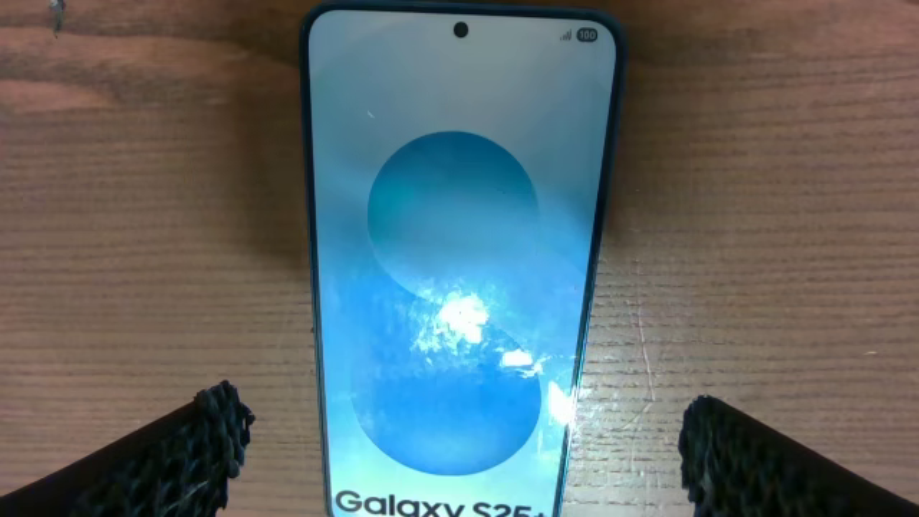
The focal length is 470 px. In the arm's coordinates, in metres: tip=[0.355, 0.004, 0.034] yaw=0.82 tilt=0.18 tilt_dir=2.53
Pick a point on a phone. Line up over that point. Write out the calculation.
Phone: at (461, 94)
Spot straight below the gripper: (462, 348)
Gap right in the picture ≈ -0.001 m
Gap up in the picture ≈ 0.066 m
Picture right, in the arm's axes = (cos(yaw), sin(yaw)) = (cos(0.82), sin(0.82)) = (0.682, 0.731)
Picture up, in the arm's axes = (-sin(yaw), cos(yaw)) = (-0.731, 0.682)
Move = gap right · picture right + gap up · picture up = -0.001 · (0.682, 0.731) + 0.066 · (-0.731, 0.682) = (-0.049, 0.044) m
Goal = tip + move = (0.355, 0.004) + (-0.049, 0.044) = (0.306, 0.048) m
Length of the move = √((-0.049)² + 0.044²) = 0.066 m
Lined up to begin with (within 0.02 m)? 0.066 ≥ 0.02, so no
